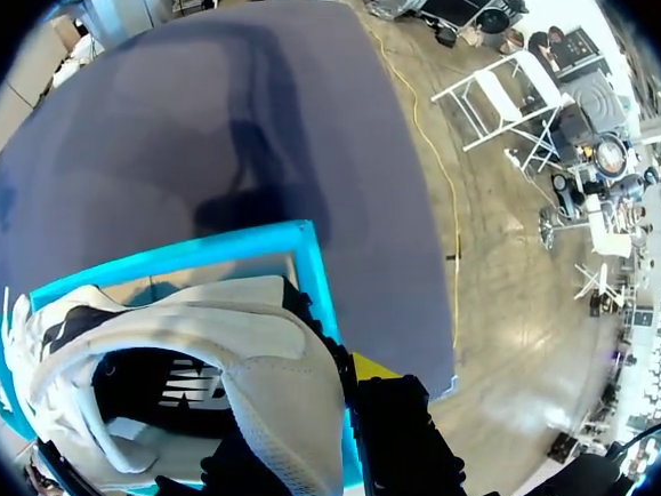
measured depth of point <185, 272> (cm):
28.1
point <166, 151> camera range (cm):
29.0
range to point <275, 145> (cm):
32.9
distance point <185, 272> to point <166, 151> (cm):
19.4
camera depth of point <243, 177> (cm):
31.5
